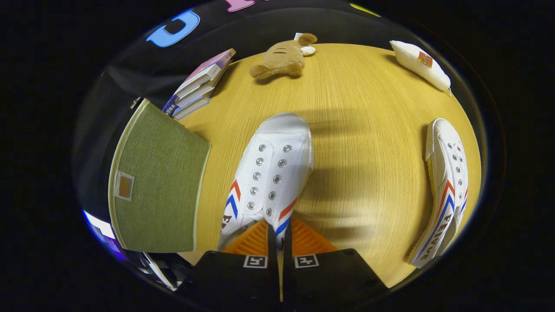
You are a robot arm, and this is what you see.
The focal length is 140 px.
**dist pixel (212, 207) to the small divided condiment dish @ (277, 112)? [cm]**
No small divided condiment dish in view

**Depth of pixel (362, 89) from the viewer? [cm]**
20.3

